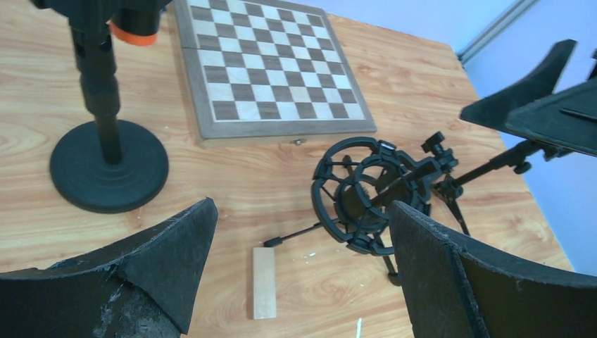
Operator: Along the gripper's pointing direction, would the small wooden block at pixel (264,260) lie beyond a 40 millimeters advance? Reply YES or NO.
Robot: YES
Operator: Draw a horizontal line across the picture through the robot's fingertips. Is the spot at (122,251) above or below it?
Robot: In the picture, the spot at (122,251) is below the robot's fingertips.
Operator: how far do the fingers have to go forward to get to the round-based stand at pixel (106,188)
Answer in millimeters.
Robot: 98 millimeters along the approach axis.
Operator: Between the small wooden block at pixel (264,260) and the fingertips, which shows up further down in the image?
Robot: The small wooden block at pixel (264,260) is further down in the image.
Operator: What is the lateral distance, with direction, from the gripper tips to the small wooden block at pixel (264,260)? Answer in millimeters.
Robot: Roughly 44 millimeters to the left for the small wooden block at pixel (264,260).
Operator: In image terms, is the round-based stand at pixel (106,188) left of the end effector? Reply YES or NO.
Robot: YES
